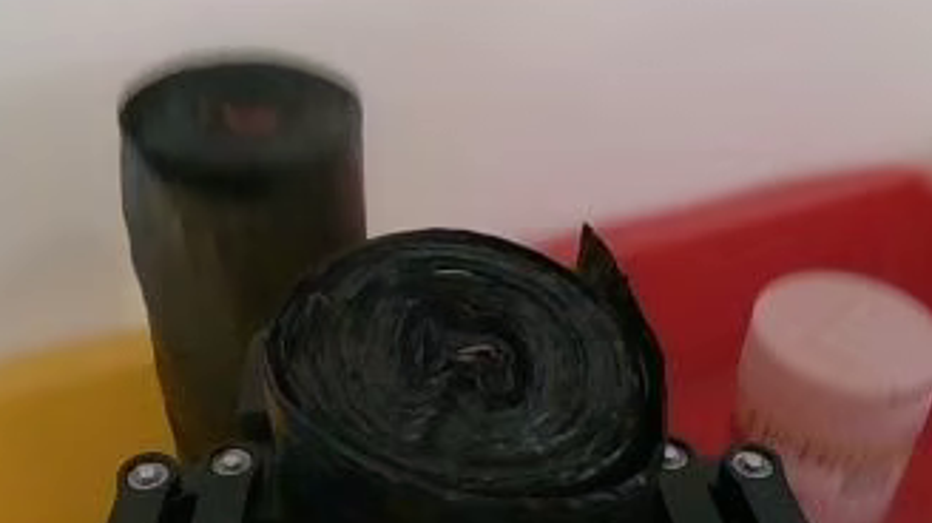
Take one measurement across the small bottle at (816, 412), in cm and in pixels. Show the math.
Physical span ≈ 4.8 cm
Edge pixels: (737, 386), (912, 445)
Apparent span = sqrt((912 - 737)^2 + (445 - 386)^2) = 185 px
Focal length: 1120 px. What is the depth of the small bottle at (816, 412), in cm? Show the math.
Distance from the camera = focal length * physical span / apparent span = 1120 * 4.8 / 185 = 29.1 cm
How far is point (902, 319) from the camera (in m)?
0.311
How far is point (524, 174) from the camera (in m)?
0.345
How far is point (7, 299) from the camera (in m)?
0.293
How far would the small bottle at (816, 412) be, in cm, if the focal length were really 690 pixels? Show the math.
Distance from the camera = focal length * physical span / apparent span = 690 * 4.8 / 185 = 17.9 cm
